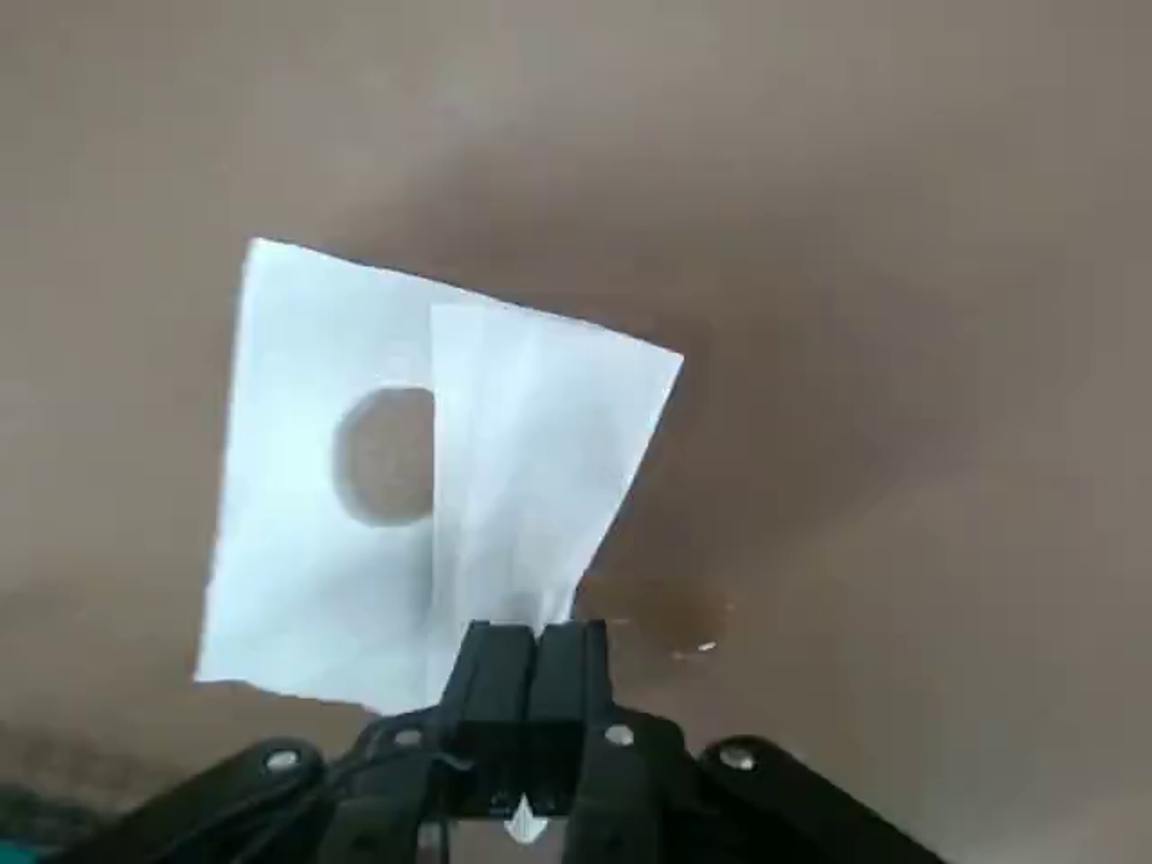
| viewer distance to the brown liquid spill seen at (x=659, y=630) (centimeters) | 20 |
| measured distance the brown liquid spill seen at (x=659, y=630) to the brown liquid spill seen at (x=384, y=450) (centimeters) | 9 |
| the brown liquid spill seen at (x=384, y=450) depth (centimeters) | 19 |
